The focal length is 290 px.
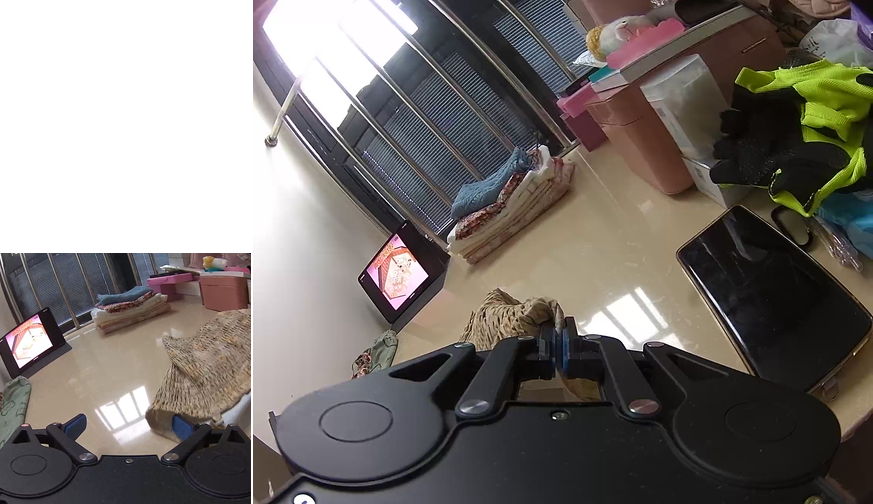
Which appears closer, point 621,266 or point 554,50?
point 621,266

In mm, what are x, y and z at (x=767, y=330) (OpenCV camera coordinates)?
(118, 44, 127)

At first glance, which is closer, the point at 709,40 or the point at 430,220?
the point at 709,40

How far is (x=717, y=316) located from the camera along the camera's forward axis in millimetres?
160

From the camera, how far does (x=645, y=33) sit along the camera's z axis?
0.705 feet

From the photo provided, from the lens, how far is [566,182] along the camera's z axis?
52.8 centimetres

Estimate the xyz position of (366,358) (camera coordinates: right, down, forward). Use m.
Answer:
(-0.502, 0.276, 0.590)

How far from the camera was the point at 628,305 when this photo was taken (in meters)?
0.236

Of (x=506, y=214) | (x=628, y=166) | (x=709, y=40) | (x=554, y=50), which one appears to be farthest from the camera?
(x=554, y=50)

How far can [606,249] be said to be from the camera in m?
0.319

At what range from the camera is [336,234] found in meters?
0.789

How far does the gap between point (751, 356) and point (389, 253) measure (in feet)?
2.833

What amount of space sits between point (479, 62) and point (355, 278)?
0.778 m

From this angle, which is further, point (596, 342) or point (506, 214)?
point (506, 214)

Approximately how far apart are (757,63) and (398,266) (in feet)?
2.938

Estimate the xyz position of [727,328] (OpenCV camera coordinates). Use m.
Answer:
(0.103, 0.047, 0.150)

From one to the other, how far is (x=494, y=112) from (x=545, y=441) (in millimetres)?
837

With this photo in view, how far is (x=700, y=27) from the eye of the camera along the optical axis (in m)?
0.184

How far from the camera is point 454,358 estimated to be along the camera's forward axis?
3.03 inches

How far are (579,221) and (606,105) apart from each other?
18.8 centimetres

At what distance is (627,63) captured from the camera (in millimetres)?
221

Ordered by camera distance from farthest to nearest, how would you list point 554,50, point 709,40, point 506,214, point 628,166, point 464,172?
point 464,172 > point 554,50 > point 506,214 > point 628,166 > point 709,40

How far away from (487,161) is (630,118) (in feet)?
2.073
